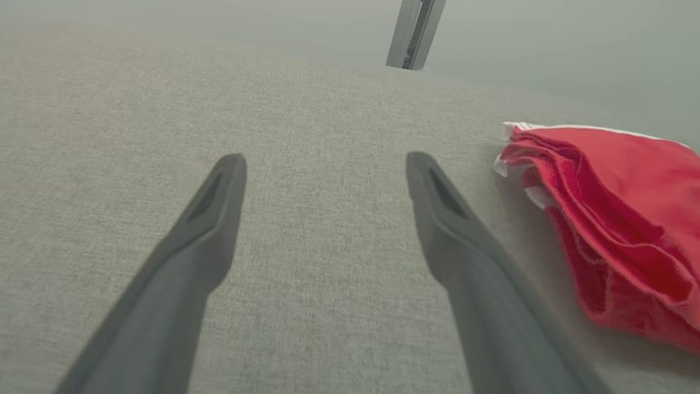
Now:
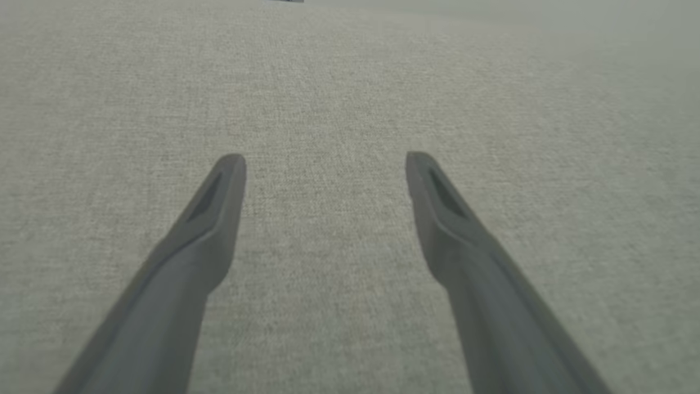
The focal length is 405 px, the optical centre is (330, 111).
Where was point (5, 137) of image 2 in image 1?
[290, 142]
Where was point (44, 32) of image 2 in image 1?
[284, 81]
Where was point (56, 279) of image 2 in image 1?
[337, 215]
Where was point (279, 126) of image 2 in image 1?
[438, 159]
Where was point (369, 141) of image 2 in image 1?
[496, 177]
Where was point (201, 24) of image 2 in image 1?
[375, 86]
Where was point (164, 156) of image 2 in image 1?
[375, 165]
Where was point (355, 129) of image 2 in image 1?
[486, 168]
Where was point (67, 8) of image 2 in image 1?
[290, 66]
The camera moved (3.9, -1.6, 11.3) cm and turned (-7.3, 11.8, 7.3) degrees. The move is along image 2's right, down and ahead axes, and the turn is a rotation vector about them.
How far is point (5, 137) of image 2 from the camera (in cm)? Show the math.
Same point in image 1: (290, 142)
Lens distortion: too large to triangulate
Estimated depth ~ 14.5 cm
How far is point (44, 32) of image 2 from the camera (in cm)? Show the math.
Same point in image 1: (284, 81)
Lens distortion: small
Corrected for the turn = (284, 81) rotated by (7.3, -11.8, -7.3) degrees = (188, 38)
Parallax in x = 188 - 44 = 144 px
Pixels from centre = 188 - 330 = -142 px
Depth = (focal length * move right - pixels from centre * move ahead) / parallax = (405 * 3.9 - (-142) * 11.3) / 144 = (1579.5 - (-1604.6)) / 144 = 3184.1 / 144 = 22.1 cm
